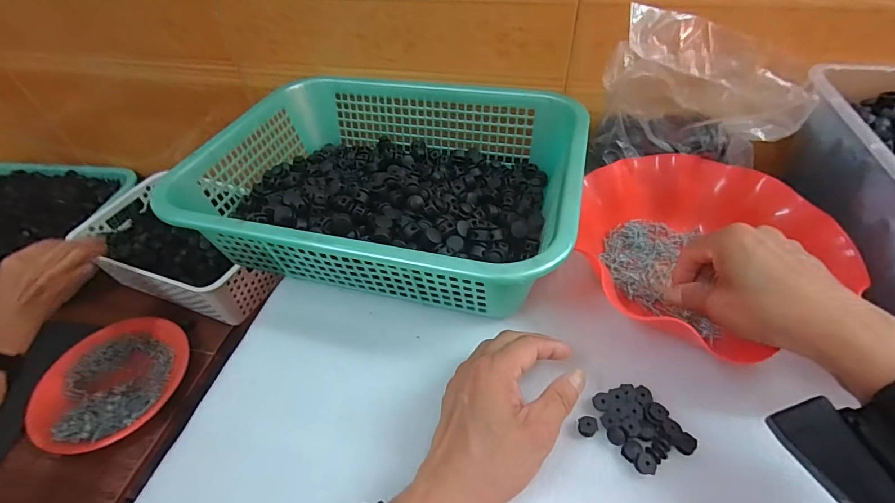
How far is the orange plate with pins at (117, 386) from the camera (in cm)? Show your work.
Edges: (32, 443), (183, 330)
True size: about 26.8 cm
Size in the image = sqrt((183 - 32)^2 + (443 - 330)^2) = 189 px
Focal length: about 420 px
Distance from the camera = focal length * true size / size in the image = 420 * 26.8 / 189 = 59.6 cm
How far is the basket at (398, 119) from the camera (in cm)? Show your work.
Edges: (153, 187), (577, 234)
True size: about 46.5 cm
Size in the image = sqrt((577 - 153)^2 + (234 - 187)^2) = 427 px
Distance from the camera = focal length * true size / size in the image = 420 * 46.5 / 427 = 45.7 cm
